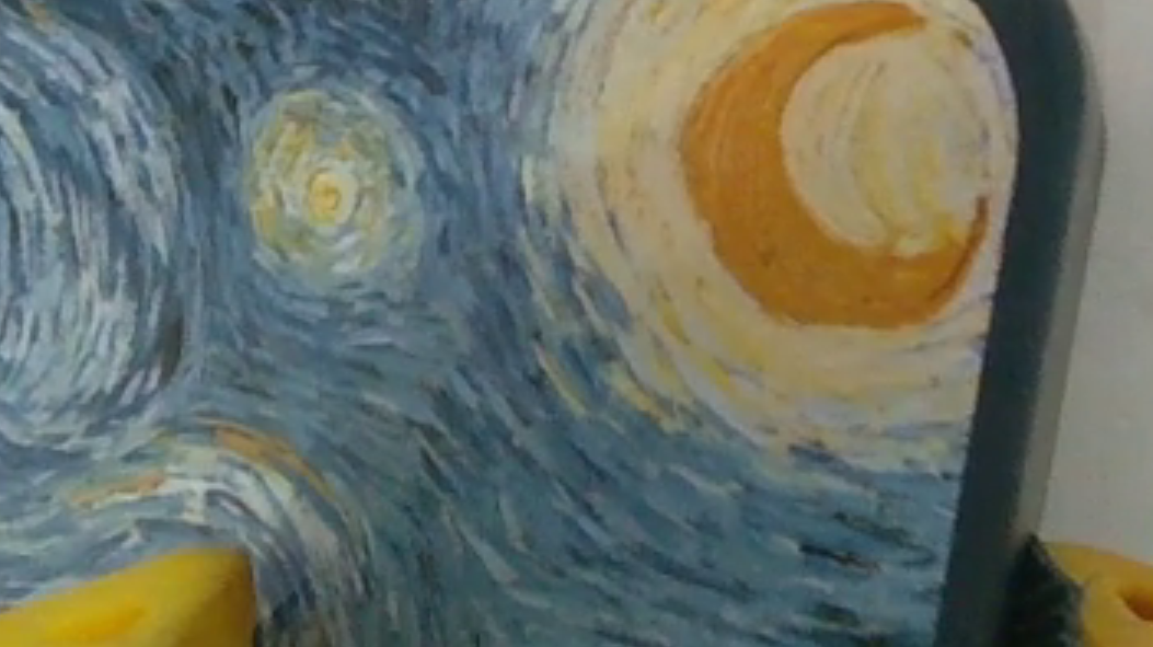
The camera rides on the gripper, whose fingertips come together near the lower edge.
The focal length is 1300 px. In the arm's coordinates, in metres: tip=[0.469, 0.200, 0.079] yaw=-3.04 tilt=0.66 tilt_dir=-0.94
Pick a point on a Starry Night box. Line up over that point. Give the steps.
Starry Night box: pixel (540, 241)
Spot straight below the gripper: (629, 625)
Error right in the image ≈ -0.003 m
Error up in the image ≈ 0.027 m
Image right, in the arm's axes = (cos(yaw), sin(yaw)) = (cos(-3.04), sin(-3.04)) = (-0.995, -0.101)
Image up, in the arm's axes = (-sin(yaw), cos(yaw)) = (0.101, -0.995)
Move = error right × image right + error up × image up = -0.003 × (-0.995, -0.101) + 0.027 × (0.101, -0.995) = (0.006, -0.027) m
Goal = tip + move = (0.469, 0.200) + (0.006, -0.027) = (0.475, 0.173) m
Length of the move = √(0.006² + (-0.027)²) = 0.028 m
Lined up before the move (within 0.02 m)? 0.028 ≥ 0.02, so no
